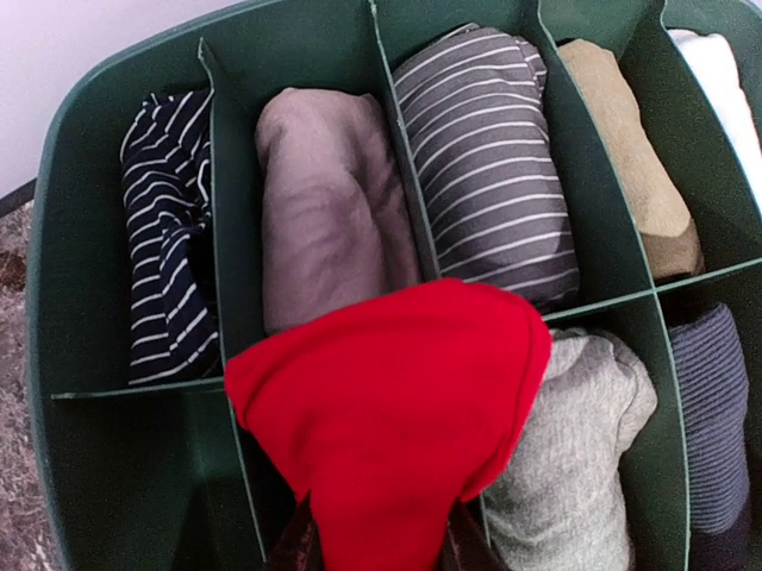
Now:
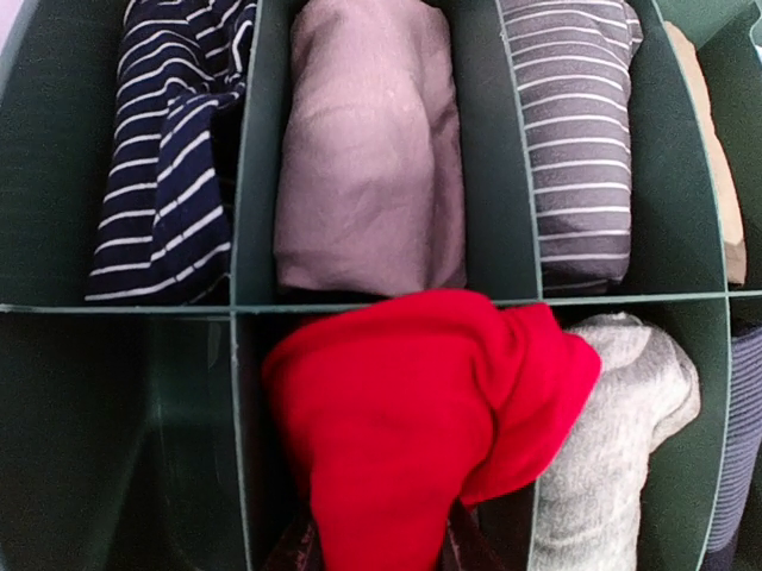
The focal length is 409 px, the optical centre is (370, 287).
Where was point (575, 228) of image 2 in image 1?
[501, 265]
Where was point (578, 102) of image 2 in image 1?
[486, 153]
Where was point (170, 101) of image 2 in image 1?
[163, 230]
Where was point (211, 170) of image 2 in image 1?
[193, 285]
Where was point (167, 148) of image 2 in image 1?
[164, 270]
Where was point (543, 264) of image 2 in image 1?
hidden
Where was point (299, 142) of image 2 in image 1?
[270, 239]
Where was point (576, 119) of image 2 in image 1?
[487, 168]
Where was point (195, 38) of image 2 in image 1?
[175, 172]
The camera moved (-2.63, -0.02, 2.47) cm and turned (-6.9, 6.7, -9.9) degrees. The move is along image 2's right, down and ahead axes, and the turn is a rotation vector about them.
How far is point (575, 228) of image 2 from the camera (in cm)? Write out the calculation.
Same point in image 1: (501, 265)
Lens distortion: too large to triangulate
Depth: about 9.6 cm
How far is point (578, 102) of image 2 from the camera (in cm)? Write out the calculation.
Same point in image 1: (486, 153)
Lens distortion: too large to triangulate
Depth: about 9.3 cm
